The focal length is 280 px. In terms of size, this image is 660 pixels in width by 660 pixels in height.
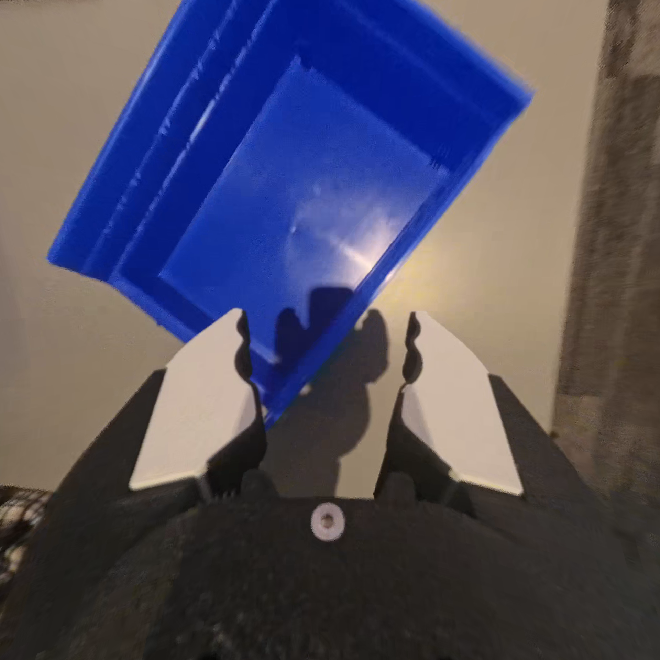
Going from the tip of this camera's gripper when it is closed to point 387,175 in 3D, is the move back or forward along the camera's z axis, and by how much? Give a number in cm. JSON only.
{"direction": "forward", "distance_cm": 12.4}

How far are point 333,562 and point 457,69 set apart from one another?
25.2cm

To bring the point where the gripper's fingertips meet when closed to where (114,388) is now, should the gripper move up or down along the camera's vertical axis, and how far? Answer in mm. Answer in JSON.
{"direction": "down", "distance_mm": 80}

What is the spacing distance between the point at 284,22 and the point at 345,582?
0.348 metres

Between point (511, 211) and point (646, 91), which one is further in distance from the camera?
point (646, 91)

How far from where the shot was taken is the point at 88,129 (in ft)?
0.973

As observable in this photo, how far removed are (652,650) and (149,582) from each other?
1.995 meters

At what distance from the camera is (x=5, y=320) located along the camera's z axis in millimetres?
341

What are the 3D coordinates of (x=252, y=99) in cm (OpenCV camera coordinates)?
(-7.1, -21.4, 25.6)

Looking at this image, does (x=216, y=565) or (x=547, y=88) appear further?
(x=547, y=88)

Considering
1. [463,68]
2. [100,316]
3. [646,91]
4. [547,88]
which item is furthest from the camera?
[646,91]

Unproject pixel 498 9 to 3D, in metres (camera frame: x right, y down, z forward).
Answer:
(0.147, -0.279, 0.241)

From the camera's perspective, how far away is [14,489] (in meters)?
0.383

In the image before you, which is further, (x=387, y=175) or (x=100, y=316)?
(x=100, y=316)

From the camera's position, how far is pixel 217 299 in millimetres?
305

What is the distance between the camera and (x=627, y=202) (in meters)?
0.876

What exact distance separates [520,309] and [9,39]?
0.599m

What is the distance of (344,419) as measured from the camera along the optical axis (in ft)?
1.008

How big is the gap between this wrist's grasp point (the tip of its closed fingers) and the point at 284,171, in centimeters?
20.7

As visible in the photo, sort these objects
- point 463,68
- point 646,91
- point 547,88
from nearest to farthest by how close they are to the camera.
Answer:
point 463,68, point 547,88, point 646,91

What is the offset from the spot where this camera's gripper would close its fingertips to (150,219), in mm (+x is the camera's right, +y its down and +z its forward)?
(-164, -92, 109)

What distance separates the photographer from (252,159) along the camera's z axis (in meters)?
0.280

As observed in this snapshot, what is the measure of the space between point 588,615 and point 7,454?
0.586 m

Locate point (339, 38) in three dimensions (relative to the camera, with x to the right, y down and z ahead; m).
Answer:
(0.007, -0.225, 0.214)

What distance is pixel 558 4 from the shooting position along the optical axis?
0.236m

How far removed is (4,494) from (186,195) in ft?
1.589

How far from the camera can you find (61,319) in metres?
0.332
